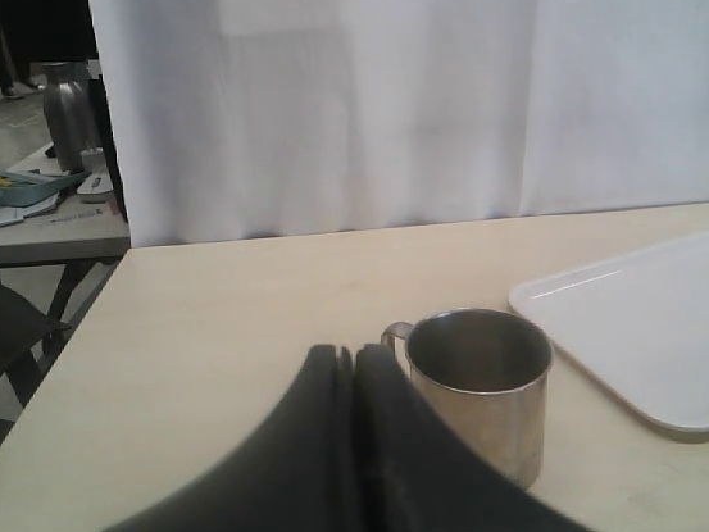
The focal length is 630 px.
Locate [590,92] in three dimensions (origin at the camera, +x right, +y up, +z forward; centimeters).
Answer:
(22.9, 16.8, 61.2)

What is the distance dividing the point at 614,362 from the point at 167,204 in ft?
1.499

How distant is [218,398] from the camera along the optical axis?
1.508 feet

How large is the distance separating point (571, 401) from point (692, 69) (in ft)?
1.230

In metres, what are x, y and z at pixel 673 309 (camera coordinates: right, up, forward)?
(0.258, -0.035, 0.514)

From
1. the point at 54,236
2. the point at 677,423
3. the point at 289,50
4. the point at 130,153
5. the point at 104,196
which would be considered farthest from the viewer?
the point at 104,196

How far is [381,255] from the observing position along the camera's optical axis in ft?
2.085

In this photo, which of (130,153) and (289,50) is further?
(130,153)

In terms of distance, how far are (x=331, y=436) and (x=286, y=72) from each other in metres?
0.554

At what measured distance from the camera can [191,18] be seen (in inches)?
22.41

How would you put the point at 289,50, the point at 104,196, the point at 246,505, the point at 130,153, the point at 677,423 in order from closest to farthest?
the point at 246,505 → the point at 677,423 → the point at 289,50 → the point at 130,153 → the point at 104,196

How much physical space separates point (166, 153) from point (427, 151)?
0.264 meters

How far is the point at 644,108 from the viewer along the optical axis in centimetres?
62.3

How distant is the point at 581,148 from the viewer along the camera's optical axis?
642mm

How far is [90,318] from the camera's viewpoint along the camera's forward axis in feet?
1.874

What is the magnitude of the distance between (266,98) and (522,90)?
24.8 centimetres

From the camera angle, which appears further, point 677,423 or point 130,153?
point 130,153

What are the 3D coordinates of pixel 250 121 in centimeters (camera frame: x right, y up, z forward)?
(-10.2, 14.3, 61.9)

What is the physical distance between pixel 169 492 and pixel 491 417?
0.650 feet

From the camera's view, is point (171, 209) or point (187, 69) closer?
point (187, 69)

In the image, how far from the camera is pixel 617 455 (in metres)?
0.384

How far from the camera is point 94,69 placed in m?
0.809

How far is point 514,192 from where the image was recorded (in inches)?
26.31
